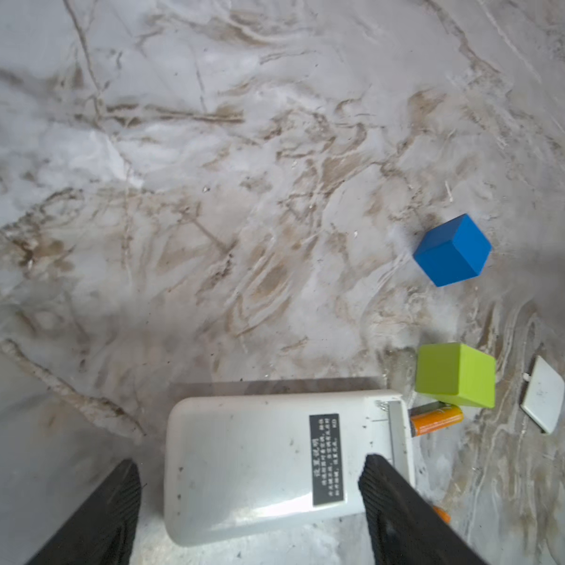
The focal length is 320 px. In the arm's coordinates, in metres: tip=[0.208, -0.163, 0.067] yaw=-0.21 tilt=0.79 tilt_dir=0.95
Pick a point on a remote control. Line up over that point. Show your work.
Remote control: pixel (269, 465)
Spot straight below the gripper: (206, 451)
Gap right in the image ≈ 0.028 m
Gap up in the image ≈ -0.007 m
Image right, in the arm's axes = (cos(yaw), sin(yaw)) = (cos(-0.21), sin(-0.21)) = (0.978, -0.208)
Image up, in the arm's axes = (-sin(yaw), cos(yaw)) = (0.208, 0.978)
Move = gap right × image right + gap up × image up = 0.028 × (0.978, -0.208) + (-0.007) × (0.208, 0.978) = (0.026, -0.013) m
Goal = tip + move = (0.208, -0.163) + (0.026, -0.013) = (0.234, -0.176) m
Distance to move = √(0.026² + (-0.013)²) = 0.029 m
Already lined up (within 0.02 m)? 0.029 ≥ 0.02, so no
